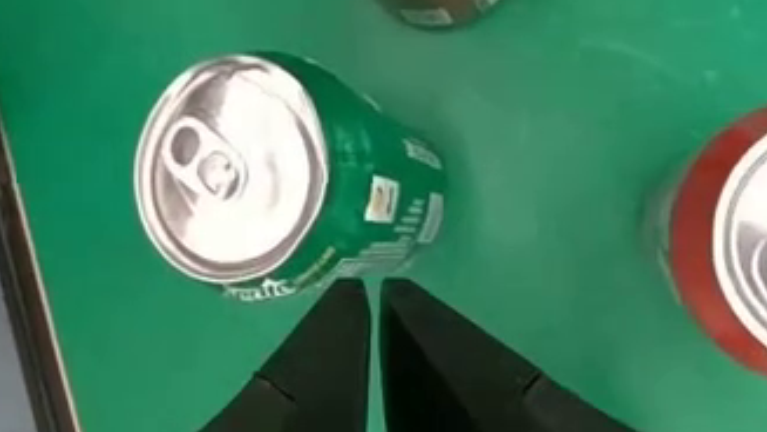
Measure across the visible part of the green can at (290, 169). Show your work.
Physical span ≈ 6.0 cm
Endpoints: (290, 55), (290, 294)
Apparent span = 294 - 55 = 239 px
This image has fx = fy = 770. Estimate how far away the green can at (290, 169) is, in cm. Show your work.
Depth = focal length × physical span / apparent span = 770 × 6.0 / 239 = 19.3 cm
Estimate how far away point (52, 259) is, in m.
0.354
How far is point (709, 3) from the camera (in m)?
0.266
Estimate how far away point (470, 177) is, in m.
0.291
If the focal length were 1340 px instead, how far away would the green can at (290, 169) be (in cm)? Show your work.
Depth = focal length × physical span / apparent span = 1340 × 6.0 / 239 = 33.6 cm
